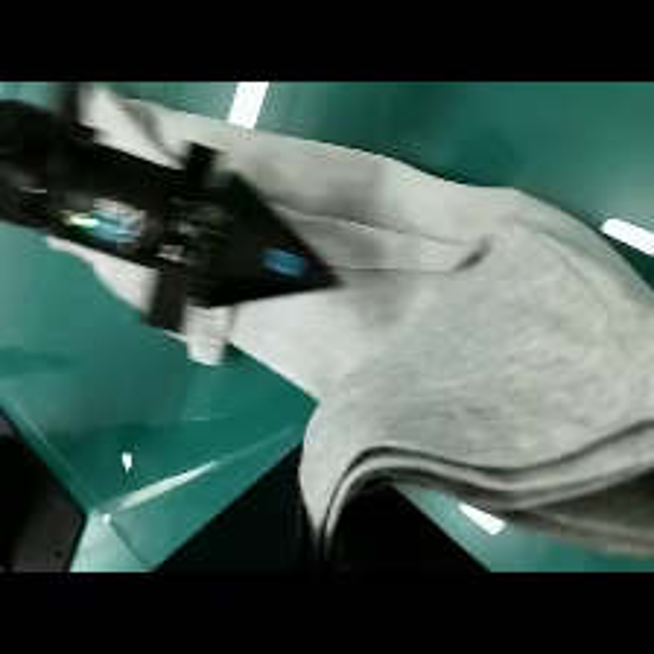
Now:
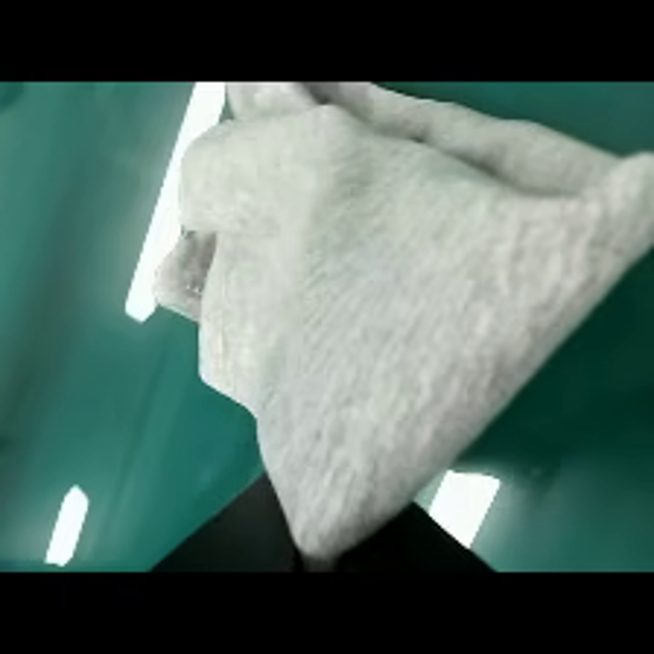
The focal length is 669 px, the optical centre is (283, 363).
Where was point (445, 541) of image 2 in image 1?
on the gripper
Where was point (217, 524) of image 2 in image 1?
on the gripper
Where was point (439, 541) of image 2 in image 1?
on the gripper
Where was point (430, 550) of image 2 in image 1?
on the gripper
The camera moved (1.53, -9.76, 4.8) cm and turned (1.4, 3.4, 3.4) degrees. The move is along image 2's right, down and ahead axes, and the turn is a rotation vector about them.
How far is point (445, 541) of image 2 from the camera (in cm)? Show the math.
Match in image 1: it moves with the camera, so can't triangulate
Estimated depth ≈ 11.1 cm
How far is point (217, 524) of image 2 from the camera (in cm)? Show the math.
Match in image 1: it moves with the camera, so can't triangulate
Estimated depth ≈ 12.1 cm
